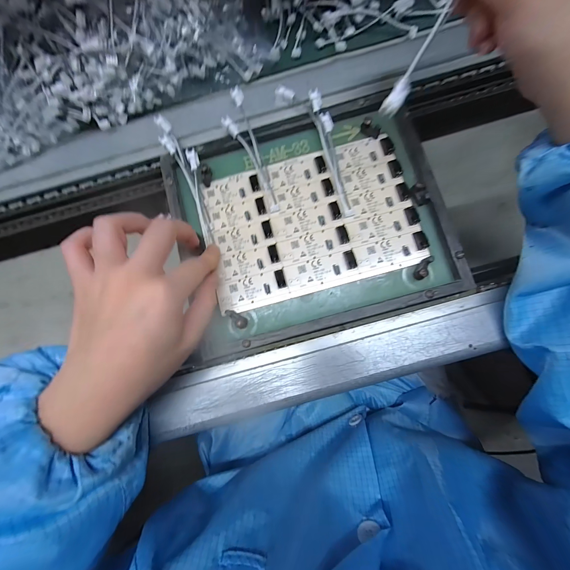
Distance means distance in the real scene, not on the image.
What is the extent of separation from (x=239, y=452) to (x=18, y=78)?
1.601 ft

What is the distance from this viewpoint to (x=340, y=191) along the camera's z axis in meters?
0.25

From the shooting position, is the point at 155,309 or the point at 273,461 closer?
the point at 155,309

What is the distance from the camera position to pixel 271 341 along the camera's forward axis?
233 millimetres

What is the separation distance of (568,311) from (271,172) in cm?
25.6

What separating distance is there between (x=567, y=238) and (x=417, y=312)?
11.4 centimetres

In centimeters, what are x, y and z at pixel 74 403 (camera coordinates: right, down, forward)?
(-12.9, 7.3, 16.6)

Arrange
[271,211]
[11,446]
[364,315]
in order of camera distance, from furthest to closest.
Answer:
[271,211] → [364,315] → [11,446]

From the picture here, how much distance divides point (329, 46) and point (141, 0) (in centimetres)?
17.2

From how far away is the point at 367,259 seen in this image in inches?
9.68

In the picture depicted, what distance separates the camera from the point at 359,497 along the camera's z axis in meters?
0.25

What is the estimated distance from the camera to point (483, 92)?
29.6 cm

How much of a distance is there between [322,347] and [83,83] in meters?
0.32

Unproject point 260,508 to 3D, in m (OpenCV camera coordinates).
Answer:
(-0.023, 0.214, 0.260)

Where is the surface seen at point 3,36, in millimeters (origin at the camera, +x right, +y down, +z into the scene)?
(-252, -223, 243)

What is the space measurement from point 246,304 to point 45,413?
15.0 cm

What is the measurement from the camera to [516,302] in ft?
0.68

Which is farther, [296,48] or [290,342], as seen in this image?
[296,48]

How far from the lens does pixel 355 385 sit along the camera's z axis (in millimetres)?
223

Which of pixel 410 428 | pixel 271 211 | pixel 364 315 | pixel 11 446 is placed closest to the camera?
pixel 11 446

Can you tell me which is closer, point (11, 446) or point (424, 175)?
point (11, 446)

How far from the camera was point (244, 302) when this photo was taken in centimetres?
24.7

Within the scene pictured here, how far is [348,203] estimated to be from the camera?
253 mm
